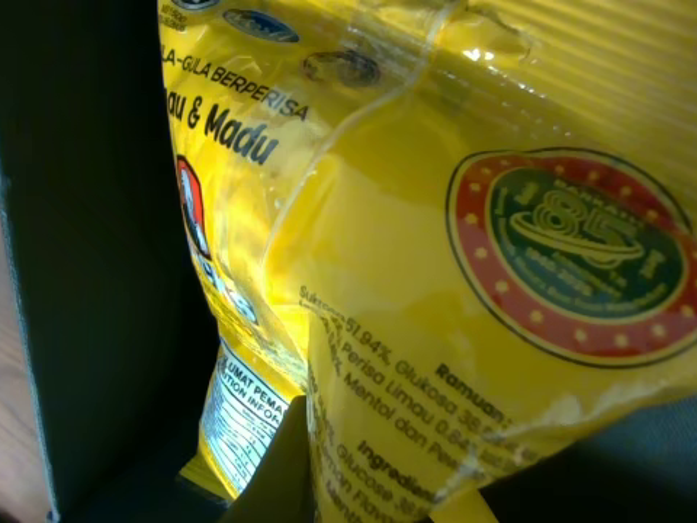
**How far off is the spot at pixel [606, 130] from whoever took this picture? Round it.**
0.10 m

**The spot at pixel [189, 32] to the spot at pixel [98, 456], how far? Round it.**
0.12 m

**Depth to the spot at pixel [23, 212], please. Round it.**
0.10 m

